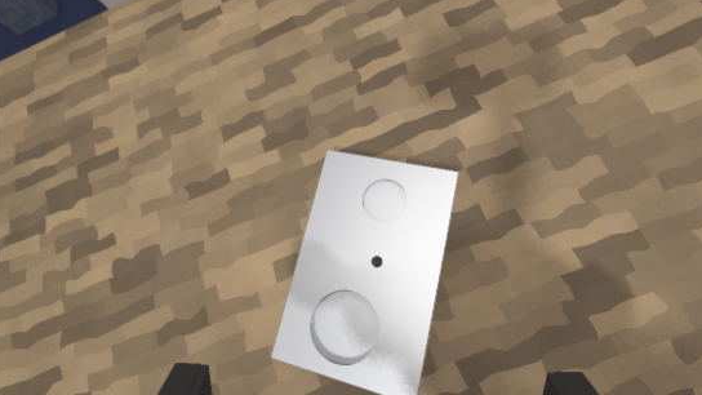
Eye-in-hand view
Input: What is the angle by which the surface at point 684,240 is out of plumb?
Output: 90 deg.
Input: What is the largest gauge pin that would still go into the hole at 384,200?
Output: 1 inch.
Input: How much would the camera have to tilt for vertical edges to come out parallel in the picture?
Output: 72 deg.
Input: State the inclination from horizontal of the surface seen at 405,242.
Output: 0 deg.
